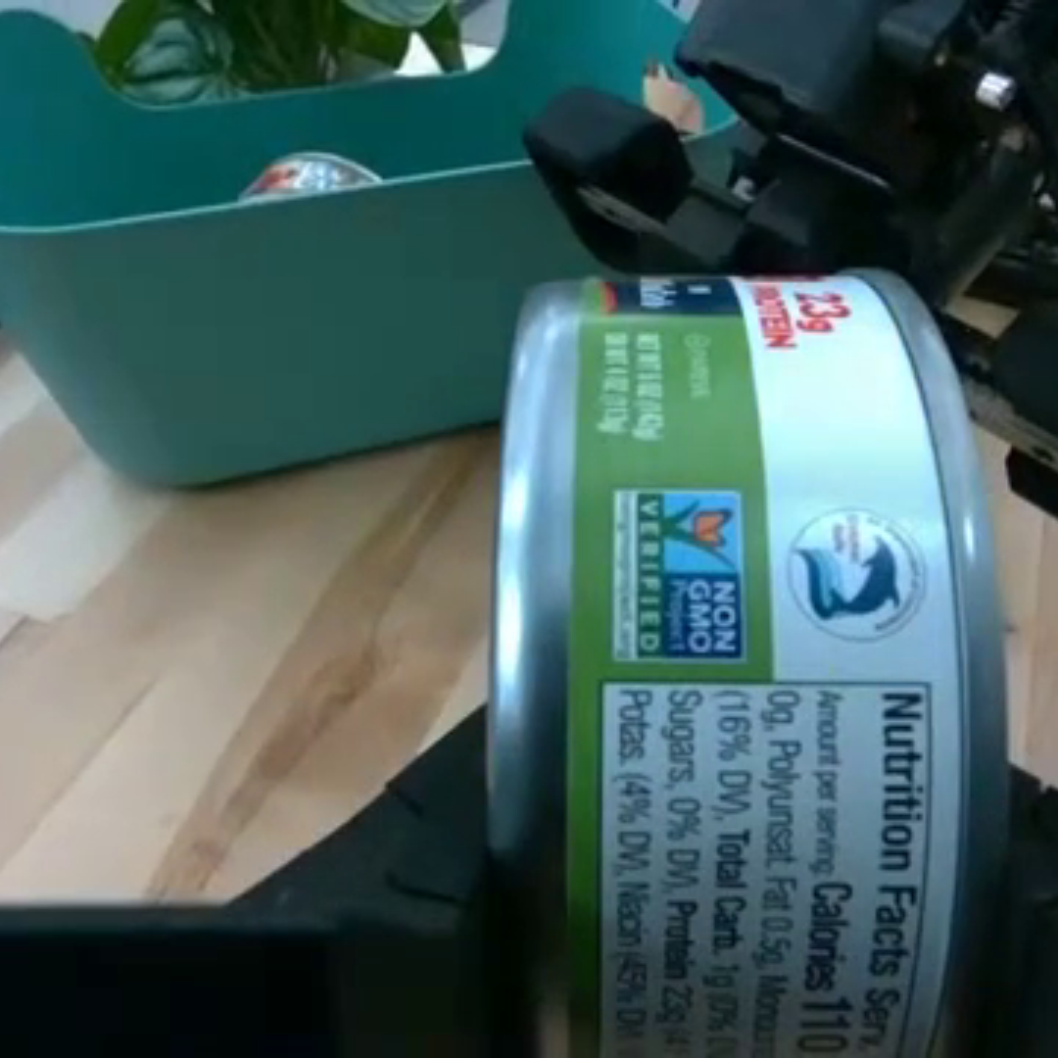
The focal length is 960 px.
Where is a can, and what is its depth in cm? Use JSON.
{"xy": [747, 650], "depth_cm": 6.1}
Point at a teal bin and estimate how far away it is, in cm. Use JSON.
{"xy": [271, 333], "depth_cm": 30.3}
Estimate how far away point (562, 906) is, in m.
0.061
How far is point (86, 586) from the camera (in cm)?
32.4
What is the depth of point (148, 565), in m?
0.332
